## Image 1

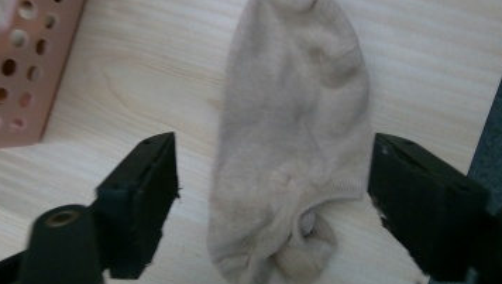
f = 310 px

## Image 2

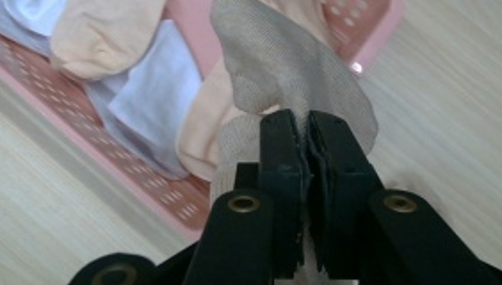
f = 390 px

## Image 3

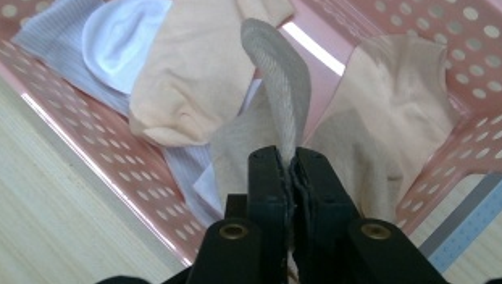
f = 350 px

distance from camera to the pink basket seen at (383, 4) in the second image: 26 centimeters.
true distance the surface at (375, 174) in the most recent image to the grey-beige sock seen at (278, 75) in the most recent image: 11 centimeters.
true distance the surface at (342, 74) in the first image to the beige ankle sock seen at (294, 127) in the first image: 4 centimeters.
